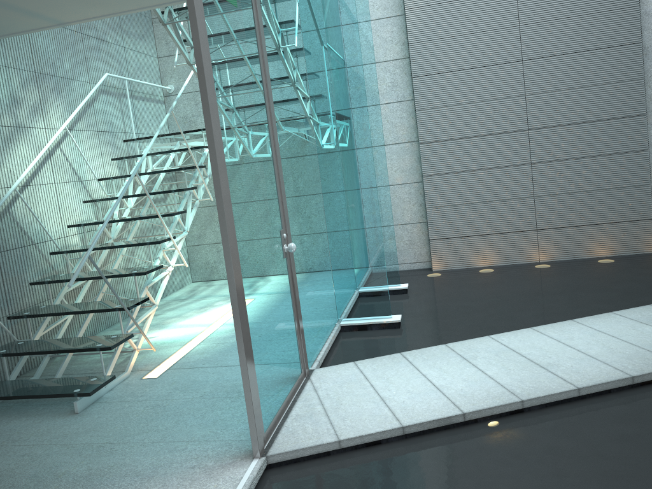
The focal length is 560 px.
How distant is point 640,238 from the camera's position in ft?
16.8

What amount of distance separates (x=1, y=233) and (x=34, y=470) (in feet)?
5.96

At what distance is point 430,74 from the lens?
17.3ft

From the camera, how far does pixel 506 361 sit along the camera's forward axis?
9.41 feet

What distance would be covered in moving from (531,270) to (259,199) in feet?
10.8

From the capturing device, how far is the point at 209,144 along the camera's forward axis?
208 centimetres

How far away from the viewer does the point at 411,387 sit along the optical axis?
269 centimetres

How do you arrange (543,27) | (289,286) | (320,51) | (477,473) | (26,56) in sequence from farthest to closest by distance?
(543,27), (26,56), (320,51), (289,286), (477,473)

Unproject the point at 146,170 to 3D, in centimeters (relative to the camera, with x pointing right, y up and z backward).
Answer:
(-174, 52, -549)

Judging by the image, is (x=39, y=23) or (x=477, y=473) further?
(x=39, y=23)

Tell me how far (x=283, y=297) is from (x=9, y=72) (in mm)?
2615

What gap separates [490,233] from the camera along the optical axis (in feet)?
17.6

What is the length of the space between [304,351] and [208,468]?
910 mm

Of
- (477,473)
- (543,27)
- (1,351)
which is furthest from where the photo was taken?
(543,27)

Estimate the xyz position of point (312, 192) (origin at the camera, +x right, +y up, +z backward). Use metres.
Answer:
(-0.09, 0.21, -3.59)

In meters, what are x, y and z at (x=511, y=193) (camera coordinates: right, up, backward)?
(1.73, 0.29, -5.26)

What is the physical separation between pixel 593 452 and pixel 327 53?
276 cm

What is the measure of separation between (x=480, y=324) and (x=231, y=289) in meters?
2.12

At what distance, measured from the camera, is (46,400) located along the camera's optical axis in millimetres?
3144

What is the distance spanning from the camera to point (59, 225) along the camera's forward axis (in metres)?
4.17

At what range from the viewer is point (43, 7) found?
267cm

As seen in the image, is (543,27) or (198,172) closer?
(198,172)

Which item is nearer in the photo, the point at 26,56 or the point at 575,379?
the point at 575,379
